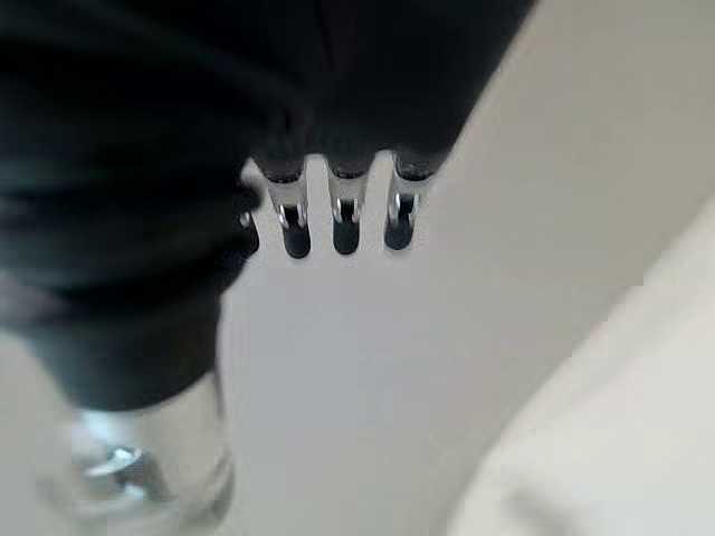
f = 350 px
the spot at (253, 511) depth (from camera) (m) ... 0.638
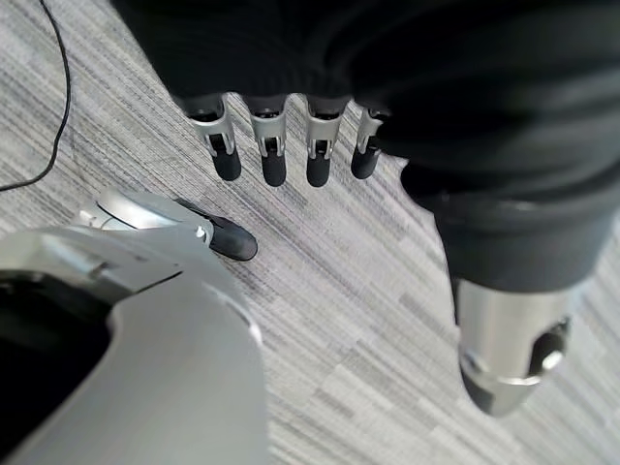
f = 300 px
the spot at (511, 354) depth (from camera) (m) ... 0.076
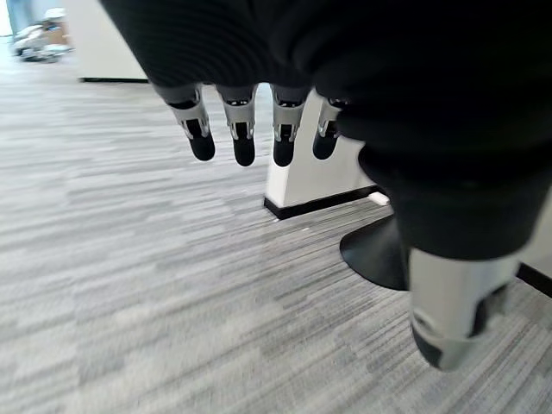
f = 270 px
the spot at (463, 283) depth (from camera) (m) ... 0.067
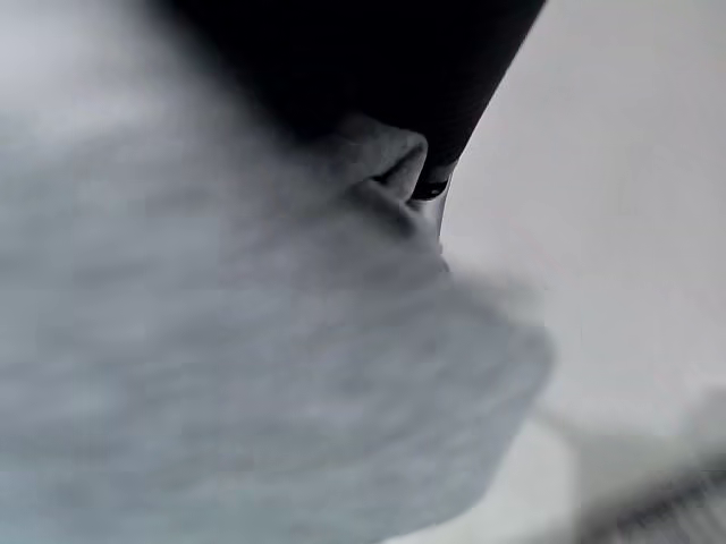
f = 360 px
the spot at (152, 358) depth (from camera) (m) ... 0.055
